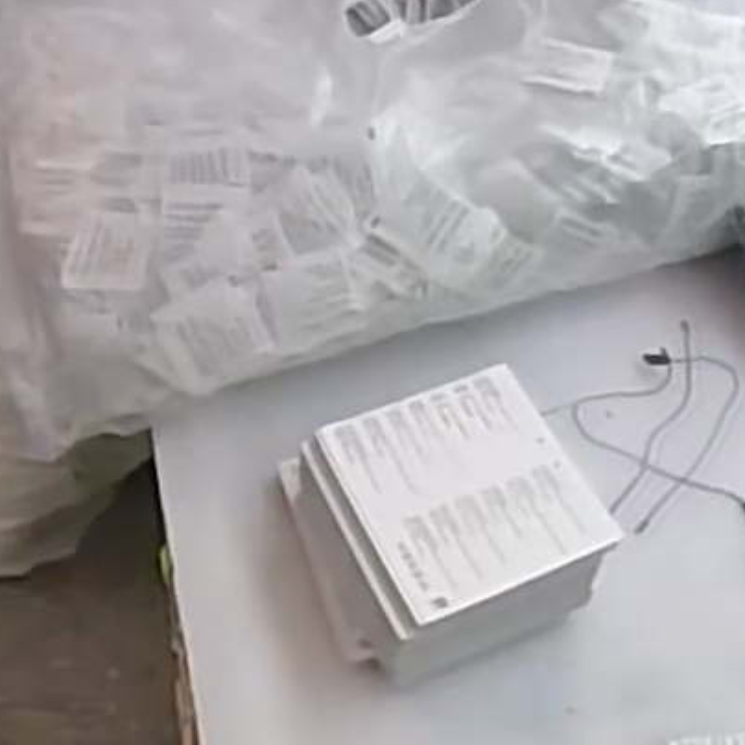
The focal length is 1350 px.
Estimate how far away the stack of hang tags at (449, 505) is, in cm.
57.0
